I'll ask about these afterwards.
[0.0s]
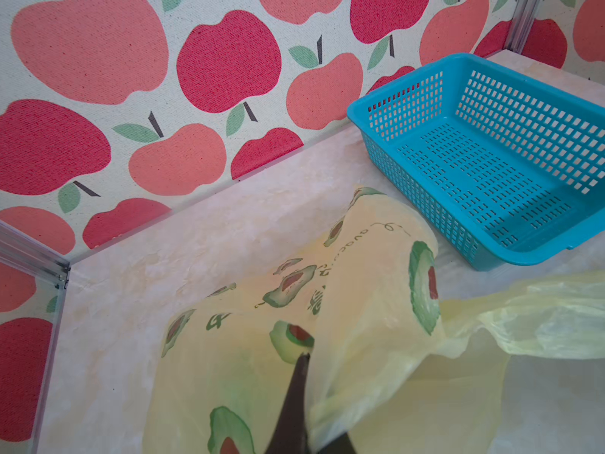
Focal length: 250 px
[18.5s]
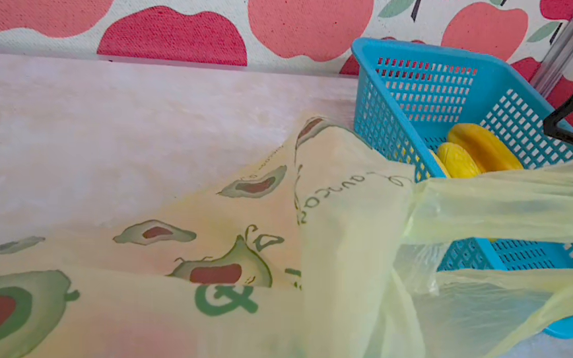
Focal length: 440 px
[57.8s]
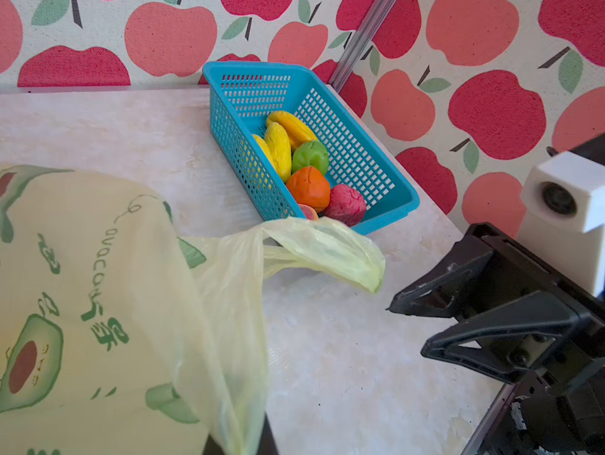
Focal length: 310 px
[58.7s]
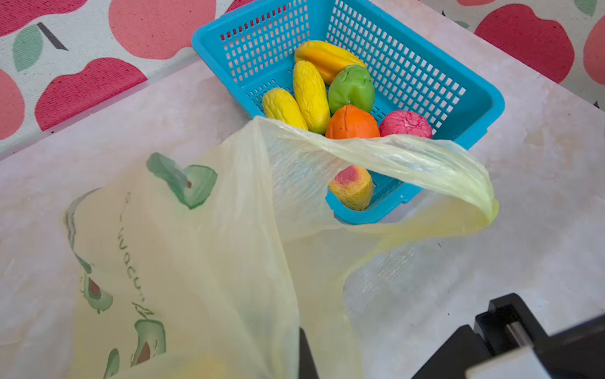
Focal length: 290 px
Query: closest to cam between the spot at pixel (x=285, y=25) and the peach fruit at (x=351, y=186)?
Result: the peach fruit at (x=351, y=186)
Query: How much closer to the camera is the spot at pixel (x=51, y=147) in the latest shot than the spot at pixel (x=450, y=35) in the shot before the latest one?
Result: 32.8 centimeters
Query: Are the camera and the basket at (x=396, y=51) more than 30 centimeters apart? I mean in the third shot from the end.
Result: yes
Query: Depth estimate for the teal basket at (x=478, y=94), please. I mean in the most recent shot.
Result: 36.6 centimeters
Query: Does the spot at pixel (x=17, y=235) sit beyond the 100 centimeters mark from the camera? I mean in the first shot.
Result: no
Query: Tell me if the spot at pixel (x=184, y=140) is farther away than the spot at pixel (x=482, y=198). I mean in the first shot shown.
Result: yes
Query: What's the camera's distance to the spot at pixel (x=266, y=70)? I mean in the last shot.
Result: 49.5 centimeters
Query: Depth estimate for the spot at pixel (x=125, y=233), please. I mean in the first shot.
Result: 56.6 centimeters
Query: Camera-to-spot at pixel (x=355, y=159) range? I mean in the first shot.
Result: 51.5 centimeters
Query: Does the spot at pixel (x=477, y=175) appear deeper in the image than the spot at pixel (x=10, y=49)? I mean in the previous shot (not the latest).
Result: yes
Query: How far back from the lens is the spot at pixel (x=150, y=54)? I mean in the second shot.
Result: 56.8 centimeters
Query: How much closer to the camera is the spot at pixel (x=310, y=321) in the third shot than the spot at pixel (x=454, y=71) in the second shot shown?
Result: 11.4 centimeters
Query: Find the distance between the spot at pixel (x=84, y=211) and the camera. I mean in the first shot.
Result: 51.1 centimeters
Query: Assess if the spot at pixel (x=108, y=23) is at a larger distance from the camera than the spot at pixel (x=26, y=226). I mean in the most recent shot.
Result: yes
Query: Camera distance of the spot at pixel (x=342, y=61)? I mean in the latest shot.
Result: 45.4 centimeters
